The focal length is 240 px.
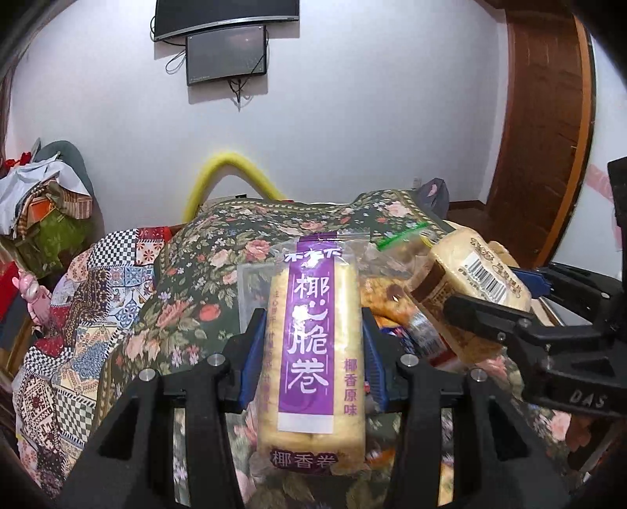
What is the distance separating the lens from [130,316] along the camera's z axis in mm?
527

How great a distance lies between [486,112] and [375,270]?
205.5 cm

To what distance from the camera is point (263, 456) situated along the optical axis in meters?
0.069

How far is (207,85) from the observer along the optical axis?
0.902 metres

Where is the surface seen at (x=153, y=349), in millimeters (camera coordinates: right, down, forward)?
(-200, 119, 233)

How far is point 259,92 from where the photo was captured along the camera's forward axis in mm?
1004

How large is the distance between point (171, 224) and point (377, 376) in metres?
1.505

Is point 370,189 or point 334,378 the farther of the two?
point 370,189

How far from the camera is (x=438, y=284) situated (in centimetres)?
11.9

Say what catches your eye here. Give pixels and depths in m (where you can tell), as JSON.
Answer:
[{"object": "clear zip bag", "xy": [396, 251]}, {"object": "cracker pack", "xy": [471, 282], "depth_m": 0.109}, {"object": "floral quilt", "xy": [204, 251], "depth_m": 0.411}, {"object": "patchwork blanket", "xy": [78, 312]}, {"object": "roll pack", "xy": [314, 364], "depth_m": 0.088}, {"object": "wooden door", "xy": [540, 128]}]

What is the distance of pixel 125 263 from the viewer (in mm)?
604

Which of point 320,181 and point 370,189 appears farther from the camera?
point 370,189

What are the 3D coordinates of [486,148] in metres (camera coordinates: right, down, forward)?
(1.492, -0.905, 1.539)

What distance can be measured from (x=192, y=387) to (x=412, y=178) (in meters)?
1.768

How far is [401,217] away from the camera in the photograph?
51.7cm

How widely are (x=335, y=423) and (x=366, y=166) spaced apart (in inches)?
59.51

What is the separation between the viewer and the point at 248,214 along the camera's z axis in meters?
0.558

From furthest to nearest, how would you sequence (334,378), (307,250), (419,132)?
(419,132)
(307,250)
(334,378)
